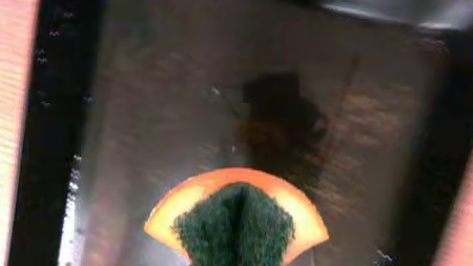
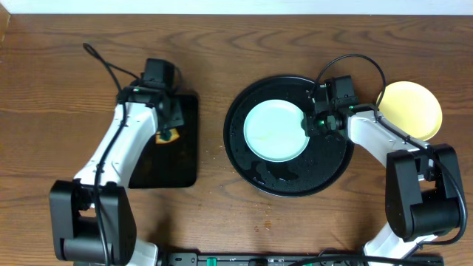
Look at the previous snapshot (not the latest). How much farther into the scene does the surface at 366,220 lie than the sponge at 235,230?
101 mm
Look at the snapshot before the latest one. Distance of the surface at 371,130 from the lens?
170 mm
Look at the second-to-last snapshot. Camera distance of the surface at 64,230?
187 mm
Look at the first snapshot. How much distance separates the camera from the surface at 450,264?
176 mm
